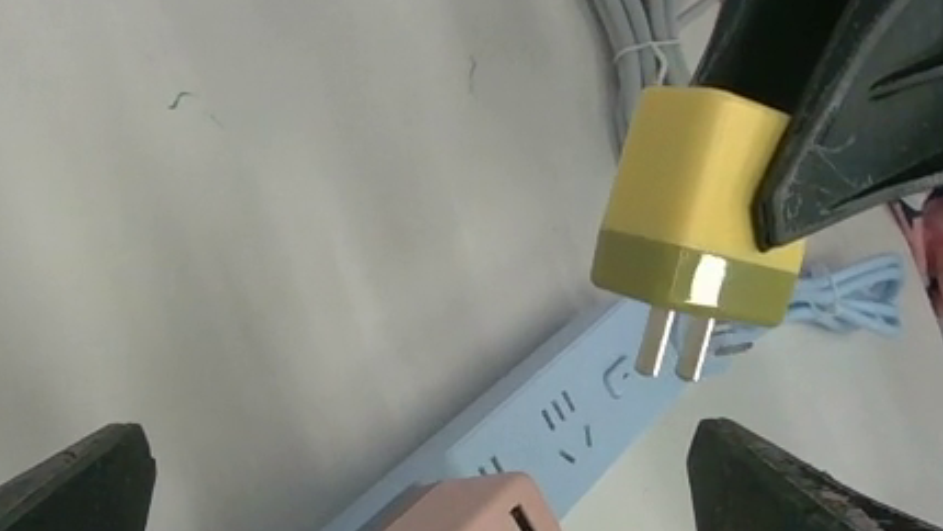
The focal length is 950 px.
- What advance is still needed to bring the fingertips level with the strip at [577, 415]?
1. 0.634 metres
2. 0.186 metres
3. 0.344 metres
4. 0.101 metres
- 4. 0.101 metres
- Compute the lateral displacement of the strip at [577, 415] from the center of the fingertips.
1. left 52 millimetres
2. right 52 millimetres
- 2. right 52 millimetres
